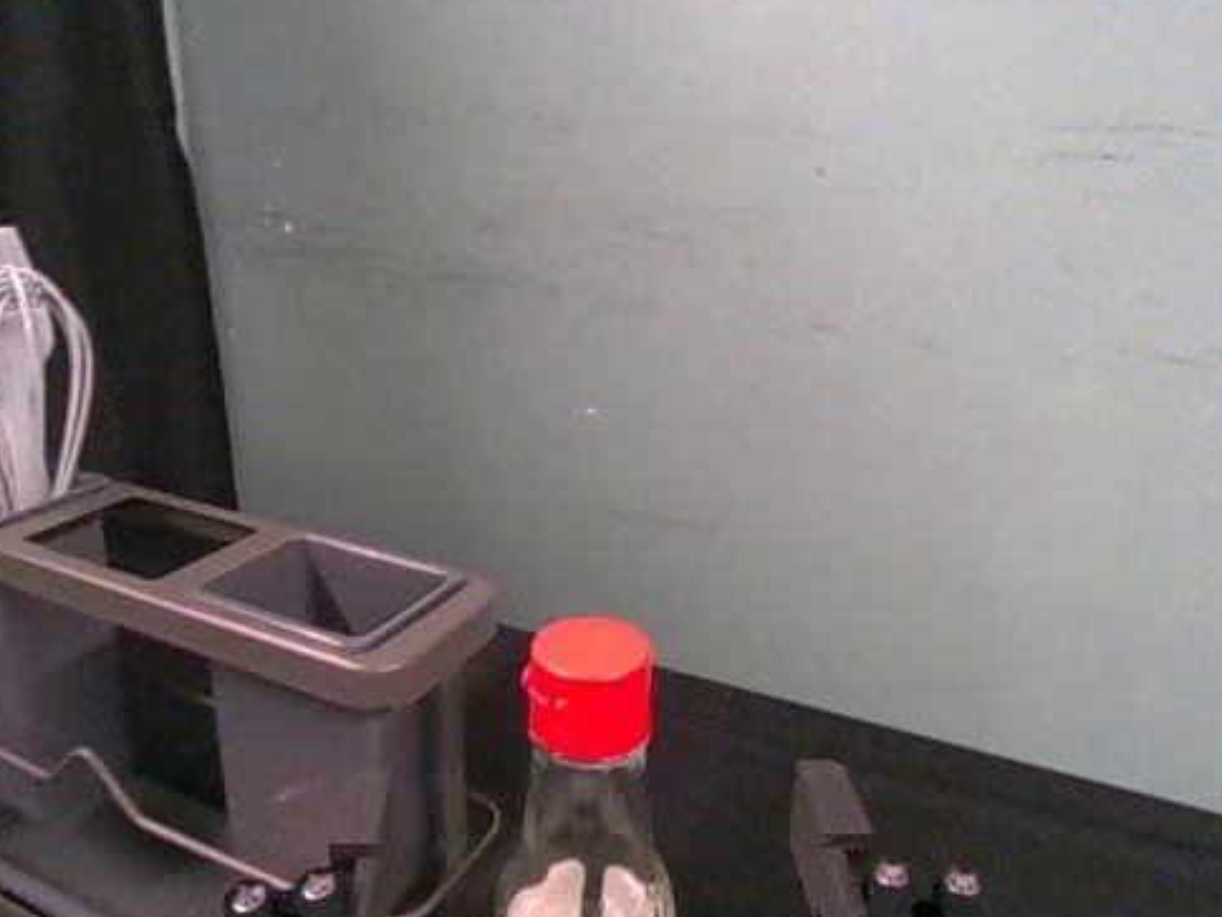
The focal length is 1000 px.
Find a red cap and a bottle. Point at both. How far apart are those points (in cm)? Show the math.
Red cap: at (587, 680), depth ≈ 22.3 cm
Bottle: at (587, 895), depth ≈ 24.2 cm
Offset in the image plane ≈ 5.7 cm
Depth offset = 24.2 − 22.3 = 1.9 cm
Straight-line distance = √(offset in the image plane² + depth offset²) = √(5.7² + 1.9²) = 6.0 cm
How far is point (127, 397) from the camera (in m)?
1.009
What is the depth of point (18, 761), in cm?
33.5
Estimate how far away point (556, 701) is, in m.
0.227
